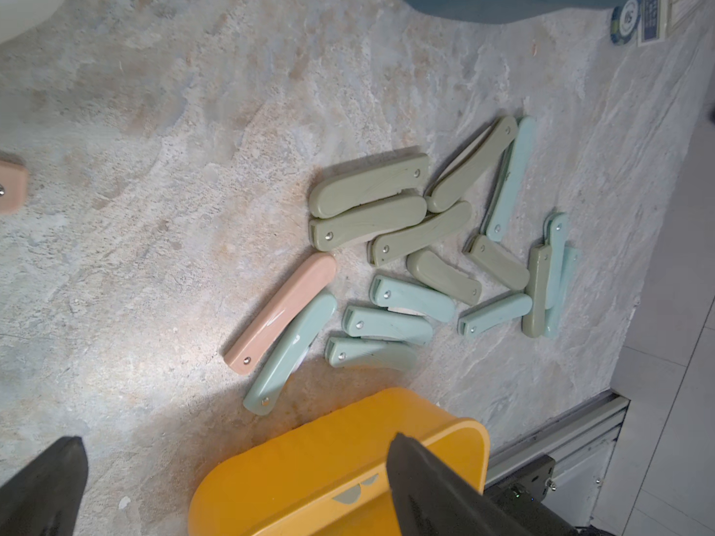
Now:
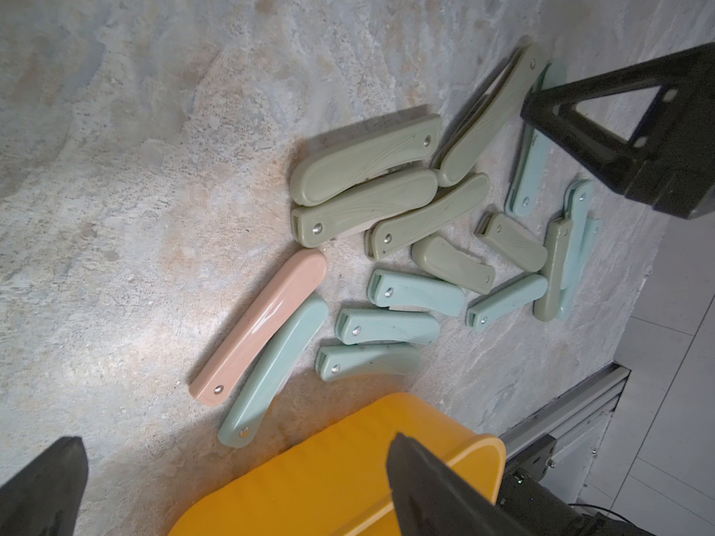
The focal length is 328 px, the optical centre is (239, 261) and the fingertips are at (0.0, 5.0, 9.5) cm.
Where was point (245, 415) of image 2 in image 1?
[266, 387]
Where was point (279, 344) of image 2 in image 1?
[295, 329]
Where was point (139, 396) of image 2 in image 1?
[185, 360]
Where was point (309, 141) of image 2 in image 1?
[324, 170]
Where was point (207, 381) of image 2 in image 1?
[238, 353]
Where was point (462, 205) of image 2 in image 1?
[447, 226]
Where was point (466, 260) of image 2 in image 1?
[454, 273]
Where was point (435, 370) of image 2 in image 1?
[430, 372]
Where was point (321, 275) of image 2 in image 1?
[331, 275]
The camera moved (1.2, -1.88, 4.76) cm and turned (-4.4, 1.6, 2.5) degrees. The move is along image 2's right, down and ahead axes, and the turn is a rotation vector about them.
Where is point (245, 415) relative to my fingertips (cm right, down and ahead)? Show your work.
Match in image 1: (266, 387)
Lens distortion: small
With the camera's turn undone = (266, 387) rotated by (4.4, -1.6, -2.5) degrees = (261, 358)
Shift in y = 358 - 415 = -57 px
Pixels from centre = 358 - 261 = 97 px
Depth = (focal length × move down - pixels from centre × move ahead) / shift = (328 × (-1.88) - 97 × 4.76) / (-57) = (-616.64 - 461.72) / (-57) = -1078.36 / (-57) = 18.9 cm
Right of the camera ≈ 0.3 cm
Down from the camera ≈ 8.3 cm
From the fingertips = (right, down, depth) - fingertips = (0.3, 8.3, 18.9) - (0.0, 5.0, 9.5) = (0.3, 3.3, 9.4) cm
Between the fingers? no
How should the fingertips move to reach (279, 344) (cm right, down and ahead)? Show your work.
Match in image 1: (295, 329)
Lens distortion: small
With the camera's turn undone = (295, 329) rotated by (4.4, -1.6, -2.5) degrees = (287, 301)
Shift in y = 301 - 344 = -43 px
Pixels from centre = 301 - 261 = 40 px
Depth = (focal length × move down - pixels from centre × move ahead) / shift = (328 × (-1.88) - 40 × 4.76) / (-43) = (-616.64 - 190.4) / (-43) = -807.04 / (-43) = 18.8 cm
Right of the camera ≈ 2.3 cm
Down from the camera ≈ 4.4 cm
From the fingertips = (right, down, depth) - fingertips = (2.3, 4.4, 18.8) - (0.0, 5.0, 9.5) = (2.3, -0.6, 9.3) cm
Between the fingers? no
